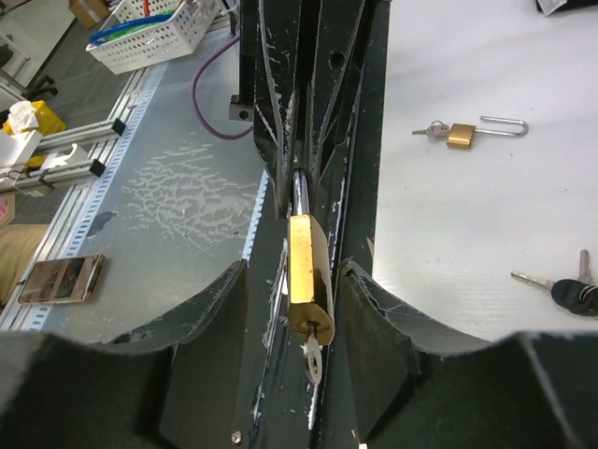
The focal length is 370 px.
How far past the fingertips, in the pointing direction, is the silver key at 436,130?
About 291 mm.
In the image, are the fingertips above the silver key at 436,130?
No.
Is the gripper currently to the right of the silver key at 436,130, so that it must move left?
no
